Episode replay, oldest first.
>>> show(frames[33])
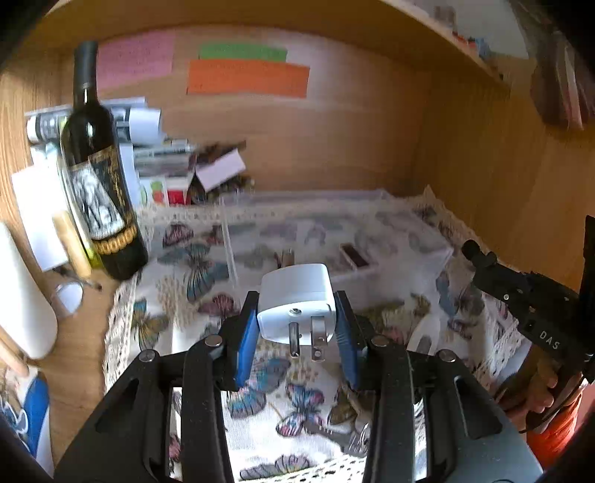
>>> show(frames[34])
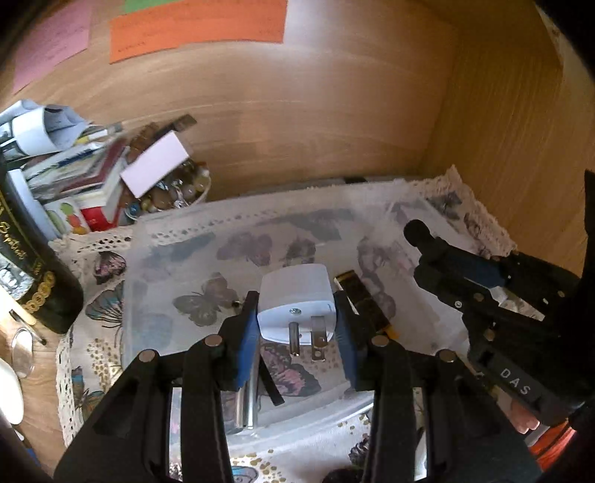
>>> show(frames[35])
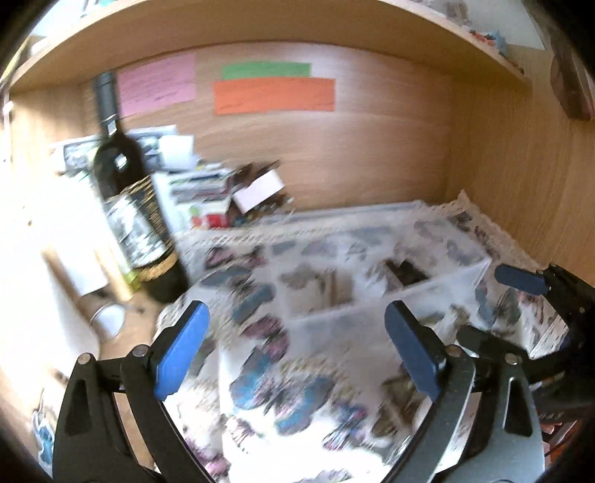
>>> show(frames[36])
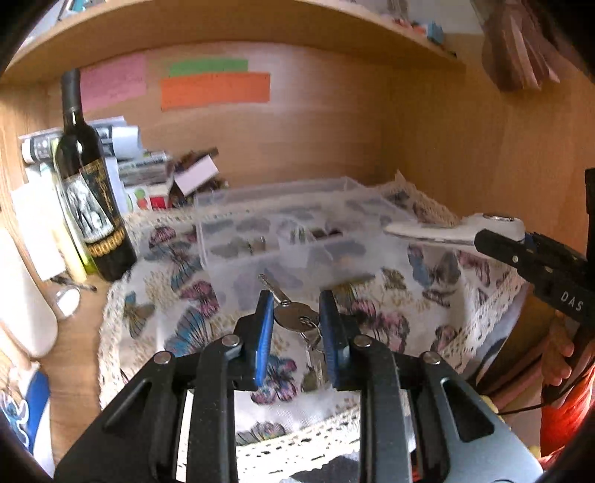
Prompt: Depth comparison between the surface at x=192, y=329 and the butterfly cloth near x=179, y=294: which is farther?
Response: the butterfly cloth near x=179, y=294

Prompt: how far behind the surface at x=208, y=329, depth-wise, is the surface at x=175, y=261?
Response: about 72 mm

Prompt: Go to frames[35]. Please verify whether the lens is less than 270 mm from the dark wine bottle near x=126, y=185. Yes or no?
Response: yes

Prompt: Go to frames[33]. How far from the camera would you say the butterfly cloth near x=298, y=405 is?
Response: about 150 mm

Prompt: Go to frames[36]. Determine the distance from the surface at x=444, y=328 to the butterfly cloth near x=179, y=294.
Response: about 307 mm

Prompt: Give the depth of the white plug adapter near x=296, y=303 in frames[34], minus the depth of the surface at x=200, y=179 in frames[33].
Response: -210 mm

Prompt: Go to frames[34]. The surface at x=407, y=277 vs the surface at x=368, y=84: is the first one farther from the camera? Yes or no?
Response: no

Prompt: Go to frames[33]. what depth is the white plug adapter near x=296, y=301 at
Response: about 96 mm

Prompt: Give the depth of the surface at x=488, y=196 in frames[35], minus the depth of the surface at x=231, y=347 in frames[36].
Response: 279 mm

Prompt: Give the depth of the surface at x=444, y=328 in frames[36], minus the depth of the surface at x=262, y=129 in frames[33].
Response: -156 mm

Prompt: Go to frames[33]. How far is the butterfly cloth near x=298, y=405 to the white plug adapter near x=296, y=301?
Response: about 121 mm

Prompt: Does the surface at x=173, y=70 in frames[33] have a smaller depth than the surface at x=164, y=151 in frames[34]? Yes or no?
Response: no

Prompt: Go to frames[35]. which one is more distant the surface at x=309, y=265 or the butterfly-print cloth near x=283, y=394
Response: the surface at x=309, y=265

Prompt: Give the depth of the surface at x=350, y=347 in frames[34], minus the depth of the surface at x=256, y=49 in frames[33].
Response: -195 mm

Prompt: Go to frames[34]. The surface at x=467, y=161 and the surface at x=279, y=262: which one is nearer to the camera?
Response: the surface at x=279, y=262

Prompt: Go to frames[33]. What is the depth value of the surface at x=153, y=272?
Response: about 230 mm

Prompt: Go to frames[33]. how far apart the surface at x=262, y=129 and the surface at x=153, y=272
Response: about 290 mm

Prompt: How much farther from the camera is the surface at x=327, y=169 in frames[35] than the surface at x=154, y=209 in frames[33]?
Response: 154 mm

